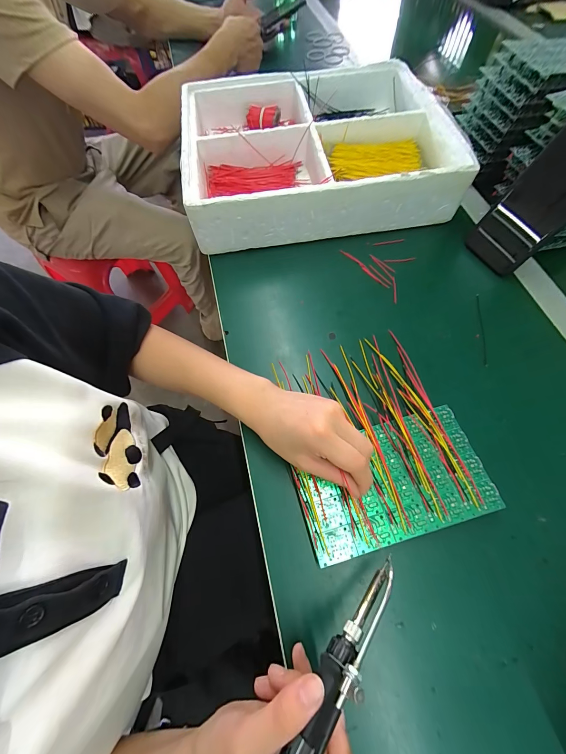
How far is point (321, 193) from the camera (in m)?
0.422
